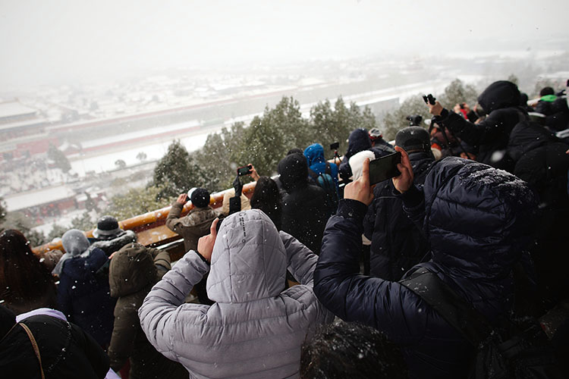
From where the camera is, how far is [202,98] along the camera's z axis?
42.2 meters

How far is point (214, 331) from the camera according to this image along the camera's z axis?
95 cm

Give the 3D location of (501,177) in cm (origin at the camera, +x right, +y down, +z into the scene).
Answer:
(60, -3, 86)

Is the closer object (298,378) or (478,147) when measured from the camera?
(298,378)

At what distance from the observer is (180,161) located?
1083cm

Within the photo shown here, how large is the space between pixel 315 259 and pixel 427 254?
450 millimetres

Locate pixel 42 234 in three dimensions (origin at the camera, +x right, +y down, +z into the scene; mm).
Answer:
(-11011, 2051, 14102)

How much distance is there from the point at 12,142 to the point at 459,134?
128ft

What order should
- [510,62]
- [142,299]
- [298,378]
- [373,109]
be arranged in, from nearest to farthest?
[298,378] → [142,299] → [373,109] → [510,62]

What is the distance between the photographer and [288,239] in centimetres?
137

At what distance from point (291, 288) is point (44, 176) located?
110 ft

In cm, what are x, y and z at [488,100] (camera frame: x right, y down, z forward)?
(200, -87, 303)

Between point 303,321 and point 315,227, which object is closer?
point 303,321

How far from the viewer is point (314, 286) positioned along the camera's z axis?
3.26 feet

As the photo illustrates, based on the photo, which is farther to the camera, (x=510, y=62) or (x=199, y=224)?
(x=510, y=62)

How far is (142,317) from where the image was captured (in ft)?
3.62

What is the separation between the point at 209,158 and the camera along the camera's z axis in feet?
53.1

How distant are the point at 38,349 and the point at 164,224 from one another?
2553 mm

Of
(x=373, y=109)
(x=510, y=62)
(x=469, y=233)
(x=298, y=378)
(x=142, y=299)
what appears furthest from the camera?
(x=510, y=62)

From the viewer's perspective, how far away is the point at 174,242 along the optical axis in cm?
299

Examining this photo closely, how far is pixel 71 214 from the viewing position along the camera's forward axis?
23.8 metres

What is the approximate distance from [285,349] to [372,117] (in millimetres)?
19742

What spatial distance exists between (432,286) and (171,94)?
52221 millimetres
